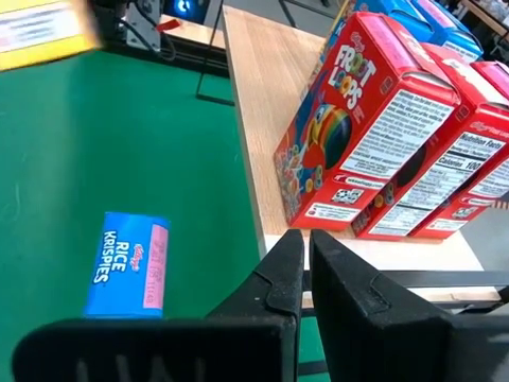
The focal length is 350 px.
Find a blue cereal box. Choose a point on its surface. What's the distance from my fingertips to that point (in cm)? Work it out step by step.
Where the fingertips would meet: at (312, 249), depth ≈ 10.9 cm
Blue cereal box: at (127, 279), depth ≈ 19.3 cm
Ahead = object depth - fingertip depth = 19.3 - 10.9 = 8.4 cm
Right of the fingertips ≈ -9.5 cm
Down from the fingertips ≈ 3.1 cm
Distance = sqrt(ahead^2 + right^2 + down^2) = sqrt(8.4^2 + (-9.5)^2 + 3.1^2) = 13.1 cm
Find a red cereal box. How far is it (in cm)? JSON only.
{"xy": [484, 125], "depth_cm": 18.3}
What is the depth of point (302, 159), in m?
0.228
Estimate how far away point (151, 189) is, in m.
0.392
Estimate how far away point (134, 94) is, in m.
0.487
